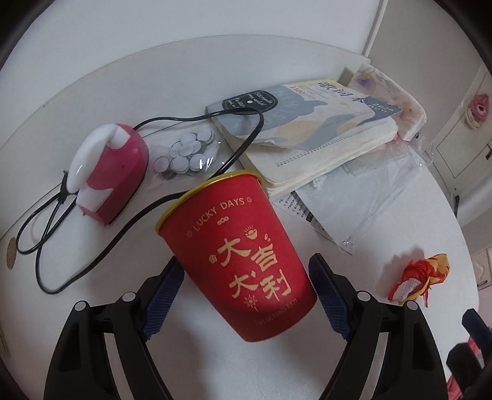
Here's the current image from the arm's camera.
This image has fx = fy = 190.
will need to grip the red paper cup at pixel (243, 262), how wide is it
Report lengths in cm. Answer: roughly 5.5 cm
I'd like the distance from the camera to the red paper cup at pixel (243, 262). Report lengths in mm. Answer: roughly 81 mm
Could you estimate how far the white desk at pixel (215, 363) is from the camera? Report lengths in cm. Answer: roughly 10.1 cm
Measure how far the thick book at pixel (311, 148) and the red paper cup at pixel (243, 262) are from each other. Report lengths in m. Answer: roughly 0.102 m
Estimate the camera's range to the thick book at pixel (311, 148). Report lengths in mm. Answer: roughly 133 mm
